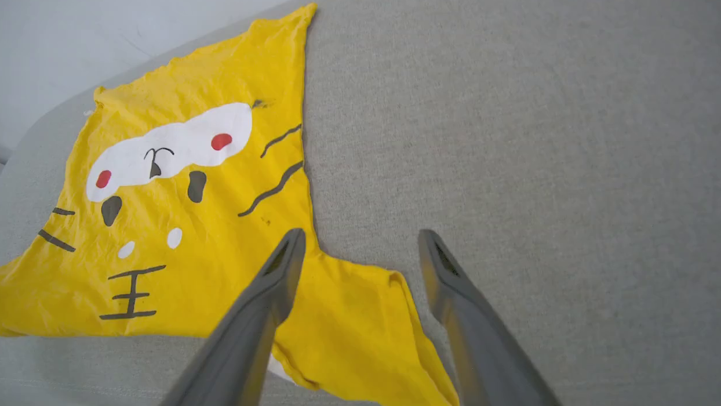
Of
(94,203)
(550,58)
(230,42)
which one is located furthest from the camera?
(230,42)

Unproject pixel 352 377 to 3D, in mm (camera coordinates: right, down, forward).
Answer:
(-5, 112, 183)

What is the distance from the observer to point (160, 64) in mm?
432

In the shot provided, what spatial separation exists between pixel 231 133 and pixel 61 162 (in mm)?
318

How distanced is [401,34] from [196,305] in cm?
30.1

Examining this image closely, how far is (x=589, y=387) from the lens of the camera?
0.15 metres

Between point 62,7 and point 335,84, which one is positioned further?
point 62,7

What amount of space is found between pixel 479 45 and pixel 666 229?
0.632 ft

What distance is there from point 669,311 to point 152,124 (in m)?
0.48

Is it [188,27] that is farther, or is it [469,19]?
[188,27]

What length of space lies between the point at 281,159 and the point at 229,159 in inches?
2.18

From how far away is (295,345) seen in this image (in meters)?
0.20

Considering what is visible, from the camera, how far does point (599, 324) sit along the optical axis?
0.528 ft

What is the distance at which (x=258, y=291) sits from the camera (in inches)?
3.03

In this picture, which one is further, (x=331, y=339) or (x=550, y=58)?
(x=550, y=58)

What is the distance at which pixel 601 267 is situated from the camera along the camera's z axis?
16.7 cm

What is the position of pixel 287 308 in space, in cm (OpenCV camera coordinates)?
(-2.2, 3.2, 8.6)

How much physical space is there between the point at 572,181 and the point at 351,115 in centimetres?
17.3

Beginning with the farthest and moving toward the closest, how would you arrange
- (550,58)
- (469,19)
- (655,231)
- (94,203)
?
(94,203) → (469,19) → (550,58) → (655,231)

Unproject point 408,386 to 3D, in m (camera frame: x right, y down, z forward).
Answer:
(0.030, 0.112, 0.174)

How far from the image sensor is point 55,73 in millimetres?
645

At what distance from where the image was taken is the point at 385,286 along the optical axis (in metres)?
0.19

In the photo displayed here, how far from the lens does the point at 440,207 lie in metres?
0.20
